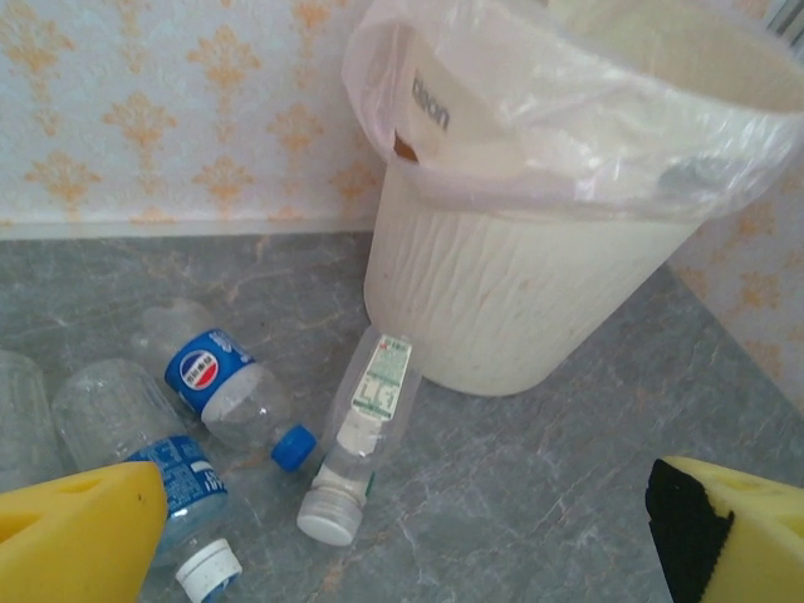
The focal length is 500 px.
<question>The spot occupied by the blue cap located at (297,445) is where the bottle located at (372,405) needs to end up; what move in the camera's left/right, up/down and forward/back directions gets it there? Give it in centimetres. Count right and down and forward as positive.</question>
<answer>[-5.2, 2.6, -1.2]</answer>
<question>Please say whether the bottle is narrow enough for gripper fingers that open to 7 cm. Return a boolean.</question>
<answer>True</answer>
